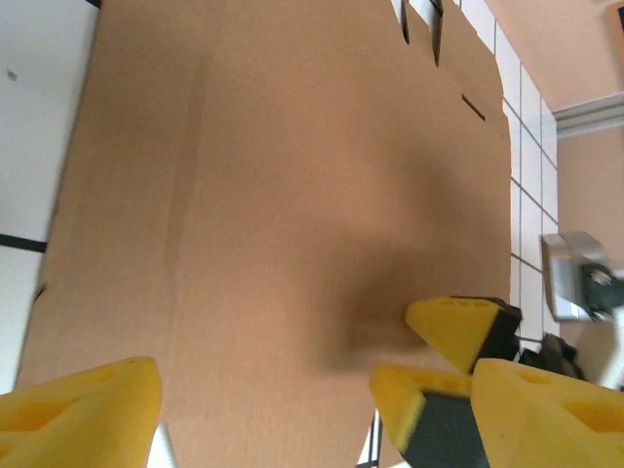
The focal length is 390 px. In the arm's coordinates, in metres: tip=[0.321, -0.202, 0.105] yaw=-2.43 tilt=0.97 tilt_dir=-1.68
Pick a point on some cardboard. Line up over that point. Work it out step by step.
Cardboard: pixel (283, 179)
Going straight down, the gripper lands at: (148, 340)
Error right in the image ≈ 0.071 m
Error up in the image ≈ 0.081 m
Image right, in the arm's axes = (cos(yaw), sin(yaw)) = (cos(-2.43), sin(-2.43)) = (-0.757, -0.653)
Image up, in the arm's axes = (-sin(yaw), cos(yaw)) = (0.653, -0.757)
Move = error right * image right + error up * image up = 0.071 * (-0.757, -0.653) + 0.081 * (0.653, -0.757) = (-0.001, -0.108) m
Target = tip + move = (0.321, -0.202) + (-0.001, -0.108) = (0.320, -0.310) m
Distance to move = sqrt((-0.001)^2 + (-0.108)^2) = 0.108 m
Lined up already (within 0.02 m)? 0.108 >= 0.02, so no
